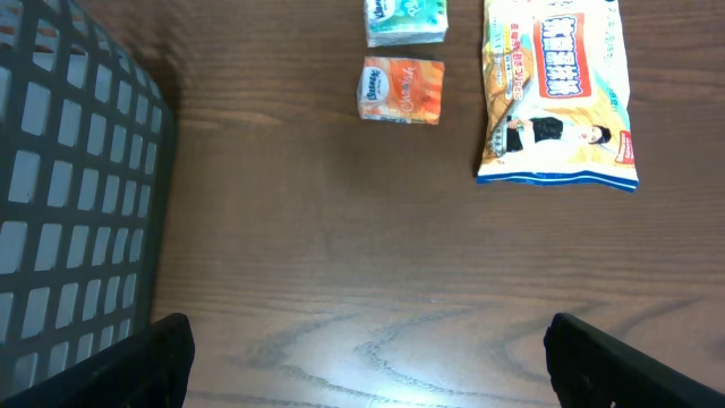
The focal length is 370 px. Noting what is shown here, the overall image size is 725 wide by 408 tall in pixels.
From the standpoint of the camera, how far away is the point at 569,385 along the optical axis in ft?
0.271

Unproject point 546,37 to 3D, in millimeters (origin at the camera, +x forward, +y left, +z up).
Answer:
(323, -161, 148)

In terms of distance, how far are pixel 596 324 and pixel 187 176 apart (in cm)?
40.1

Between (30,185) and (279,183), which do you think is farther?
(279,183)

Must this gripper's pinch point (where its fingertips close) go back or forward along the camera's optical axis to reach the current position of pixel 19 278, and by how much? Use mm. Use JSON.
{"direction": "forward", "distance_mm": 93}

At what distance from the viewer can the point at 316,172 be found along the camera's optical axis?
350 mm

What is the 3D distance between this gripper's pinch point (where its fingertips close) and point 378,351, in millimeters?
253

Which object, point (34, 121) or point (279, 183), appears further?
point (279, 183)

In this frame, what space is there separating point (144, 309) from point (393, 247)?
229 mm

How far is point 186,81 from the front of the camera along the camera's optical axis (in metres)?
0.367

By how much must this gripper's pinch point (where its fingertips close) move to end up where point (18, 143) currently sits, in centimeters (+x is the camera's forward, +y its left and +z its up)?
(8.6, 17.2, 6.4)

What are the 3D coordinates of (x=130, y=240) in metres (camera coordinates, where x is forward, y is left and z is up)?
(0.285, 0.183, -0.028)

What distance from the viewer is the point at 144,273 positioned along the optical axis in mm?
315

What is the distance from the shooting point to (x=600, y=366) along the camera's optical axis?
0.234 ft

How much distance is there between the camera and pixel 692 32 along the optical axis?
1.141 feet

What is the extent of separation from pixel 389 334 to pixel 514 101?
9.11 inches

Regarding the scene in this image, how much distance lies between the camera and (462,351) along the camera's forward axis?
1.066 ft

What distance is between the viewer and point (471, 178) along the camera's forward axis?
1.122ft

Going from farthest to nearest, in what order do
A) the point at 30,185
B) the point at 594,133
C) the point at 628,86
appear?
the point at 628,86 → the point at 594,133 → the point at 30,185

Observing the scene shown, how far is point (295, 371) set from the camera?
1.083 feet

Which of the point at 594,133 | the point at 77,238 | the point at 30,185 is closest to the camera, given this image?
the point at 30,185

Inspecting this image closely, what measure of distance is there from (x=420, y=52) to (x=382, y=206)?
0.512 ft

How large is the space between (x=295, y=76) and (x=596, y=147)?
278mm

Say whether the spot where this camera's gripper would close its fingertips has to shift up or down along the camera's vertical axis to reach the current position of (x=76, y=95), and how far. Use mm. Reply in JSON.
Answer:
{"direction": "up", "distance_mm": 98}

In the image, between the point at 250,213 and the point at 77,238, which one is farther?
the point at 250,213

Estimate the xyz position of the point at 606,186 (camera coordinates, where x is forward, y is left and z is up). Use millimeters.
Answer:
(335, -222, 17)

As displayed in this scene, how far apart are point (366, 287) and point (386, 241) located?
1.78 inches
